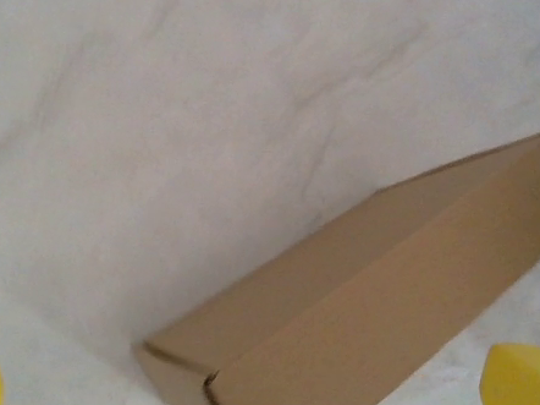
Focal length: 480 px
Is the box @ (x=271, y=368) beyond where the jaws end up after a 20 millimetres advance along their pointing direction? yep
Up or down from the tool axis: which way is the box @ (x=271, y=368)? down
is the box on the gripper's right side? yep
